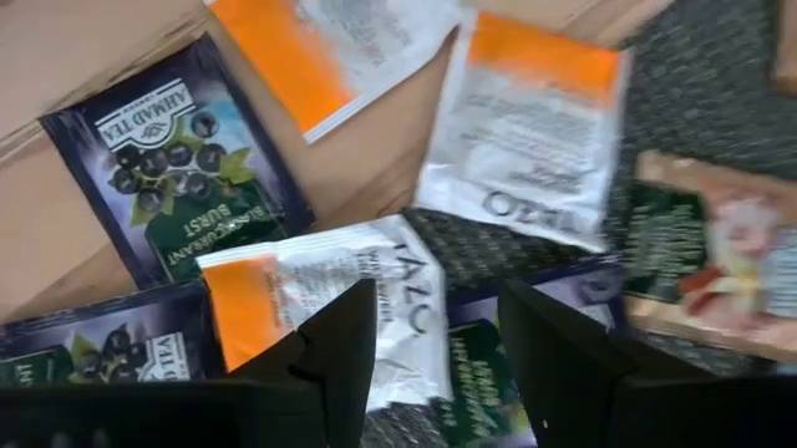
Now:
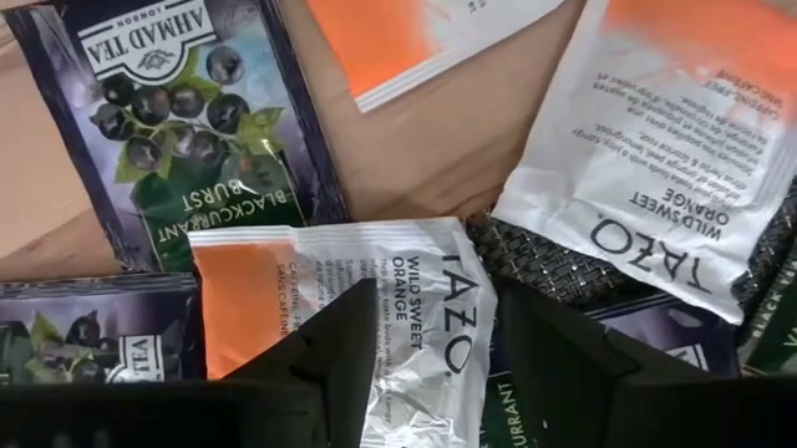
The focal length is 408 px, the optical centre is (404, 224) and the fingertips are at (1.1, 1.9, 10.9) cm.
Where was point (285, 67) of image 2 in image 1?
[248, 120]
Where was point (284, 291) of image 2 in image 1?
[273, 293]
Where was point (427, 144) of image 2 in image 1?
[359, 161]
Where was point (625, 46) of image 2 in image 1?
[484, 75]
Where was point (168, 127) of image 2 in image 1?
[168, 176]
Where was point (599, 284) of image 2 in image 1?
[511, 248]
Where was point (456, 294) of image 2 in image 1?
[411, 274]
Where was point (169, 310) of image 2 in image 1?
[186, 311]
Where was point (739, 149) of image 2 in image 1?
[576, 132]
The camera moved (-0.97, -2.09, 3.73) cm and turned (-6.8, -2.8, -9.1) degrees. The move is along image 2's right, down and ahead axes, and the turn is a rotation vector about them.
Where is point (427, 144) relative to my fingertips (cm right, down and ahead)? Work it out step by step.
Same point in image 1: (359, 161)
Lens distortion: small
With the camera's turn undone = (359, 161) rotated by (6.8, 2.8, 9.1) degrees = (393, 106)
Shift in y = 106 - 144 = -38 px
Pixels from centre = 106 - 224 = -118 px
Depth = (focal length * move down - pixels from centre * move ahead) / shift = (408 * (-2.09) - (-118) * 3.73) / (-38) = (-852.72 - (-440.14)) / (-38) = -412.58 / (-38) = 10.9 cm
Right of the camera = (x - centre x) * depth / focal length = (427 - 404) * 10.9 / 408 = 0.6 cm
Down from the camera = (y - centre y) * depth / focal length = (144 - 224) * 10.9 / 408 = -2.1 cm
Offset = (right, down, depth) - fingertips = (0.6, -2.1, 10.9) - (1.1, 1.9, 10.9) = (-0.5, -4.0, 0.0) cm
If I closed now, would that point be between the fingertips? no
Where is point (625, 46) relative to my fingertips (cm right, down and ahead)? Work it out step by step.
Same point in image 1: (484, 75)
Lens distortion: small
With the camera's turn undone = (484, 75) rotated by (6.8, 2.8, 9.1) degrees = (538, 33)
Shift in x = 538 - 625 = -87 px
Pixels from centre = 538 - 404 = 134 px
Depth = (focal length * move right - pixels from centre * move ahead) / shift = (408 * (-0.97) - 134 * 3.73) / (-87) = (-395.76 - 499.82) / (-87) = -895.58 / (-87) = 10.3 cm
Right of the camera: about 5.7 cm
Down from the camera: about -4.6 cm
Offset = (right, down, depth) - fingertips = (5.7, -4.6, 10.3) - (1.1, 1.9, 10.9) = (4.6, -6.5, -0.6) cm
If I closed now, would that point be between the fingertips? no
